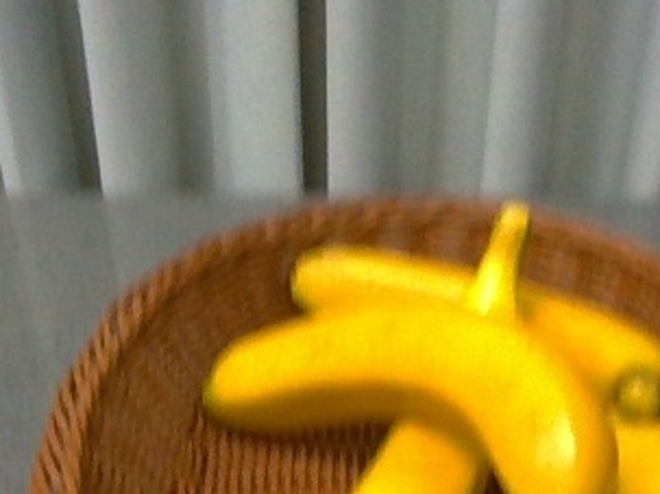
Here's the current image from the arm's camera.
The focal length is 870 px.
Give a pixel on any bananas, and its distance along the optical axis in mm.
x=499, y=412, 279 millimetres
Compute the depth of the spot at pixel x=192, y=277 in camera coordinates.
about 384 millimetres
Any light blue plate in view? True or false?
false
